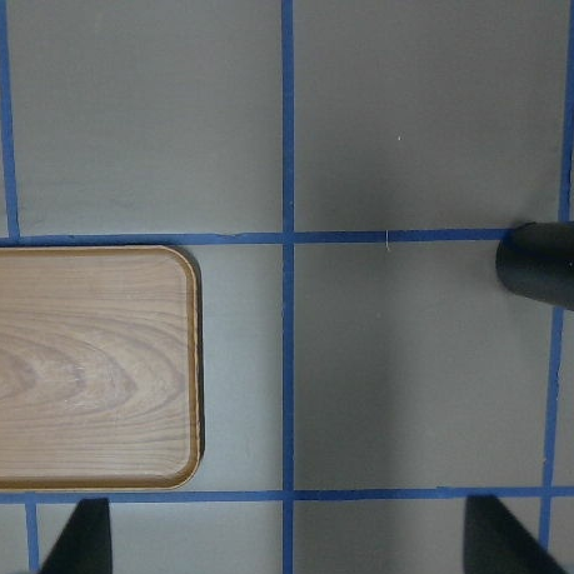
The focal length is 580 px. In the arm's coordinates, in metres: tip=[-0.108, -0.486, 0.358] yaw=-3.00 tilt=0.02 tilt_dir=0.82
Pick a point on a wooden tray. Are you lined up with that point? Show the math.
Wooden tray: at (16, 368)
Where the gripper would land: (258, 319)
Gap right in the picture ≈ -0.219 m
Gap up in the picture ≈ -0.043 m
Picture right, in the arm's axes = (cos(yaw), sin(yaw)) = (cos(-3.00), sin(-3.00)) = (-0.990, -0.141)
Picture up, in the arm's axes = (-sin(yaw), cos(yaw)) = (0.141, -0.990)
Move = gap right * picture right + gap up * picture up = -0.219 * (-0.990, -0.141) + (-0.043) * (0.141, -0.990) = (0.211, 0.073) m
Goal = tip + move = (-0.108, -0.486) + (0.211, 0.073) = (0.103, -0.413) m
Length of the move = sqrt(0.211^2 + 0.073^2) = 0.223 m
Lined up (within 0.02 m)? 0.223 >= 0.02, so no
